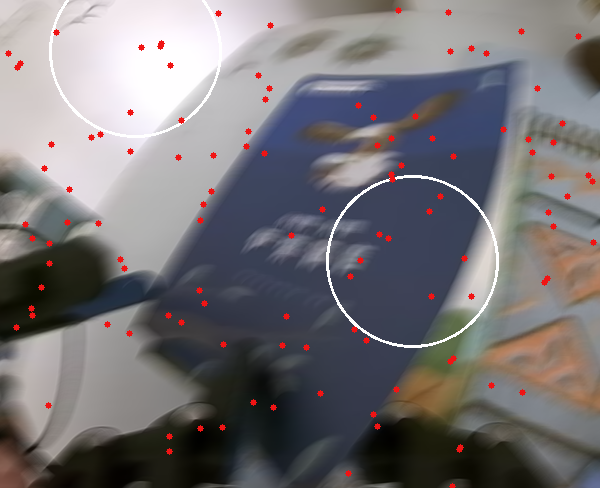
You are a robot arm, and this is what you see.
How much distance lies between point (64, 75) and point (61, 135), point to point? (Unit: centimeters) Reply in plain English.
Measured in 3D, the distance from point (64, 75) to point (61, 135) is 23.3 cm.
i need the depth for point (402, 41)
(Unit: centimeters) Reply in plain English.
From the look of it, point (402, 41) is 32.2 cm from the camera.
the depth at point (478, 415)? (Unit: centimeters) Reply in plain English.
In this image, the depth of point (478, 415) is roughly 12.6 cm.
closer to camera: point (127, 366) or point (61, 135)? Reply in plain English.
Checking point (127, 366) against point (61, 135), the one with less depth is point (127, 366).
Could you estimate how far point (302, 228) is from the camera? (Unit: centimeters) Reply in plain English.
In this image, the depth of point (302, 228) is roughly 15.2 cm.
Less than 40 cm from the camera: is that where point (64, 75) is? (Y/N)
N.
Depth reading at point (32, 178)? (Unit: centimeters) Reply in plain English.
The depth of point (32, 178) is 102.2 cm.
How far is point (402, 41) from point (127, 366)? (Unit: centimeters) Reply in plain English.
Point (402, 41) and point (127, 366) sit about 44.6 cm from each other.
